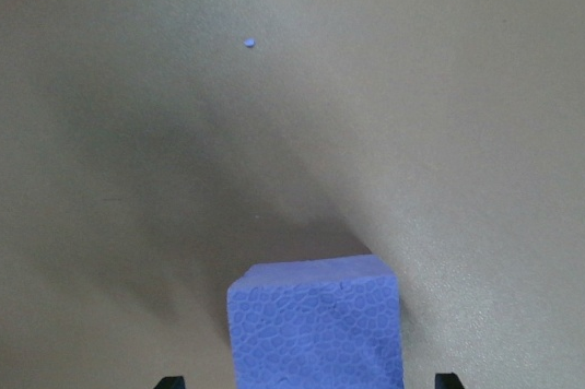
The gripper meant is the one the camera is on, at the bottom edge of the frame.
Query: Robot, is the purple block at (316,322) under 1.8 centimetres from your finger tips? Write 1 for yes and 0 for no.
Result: 0
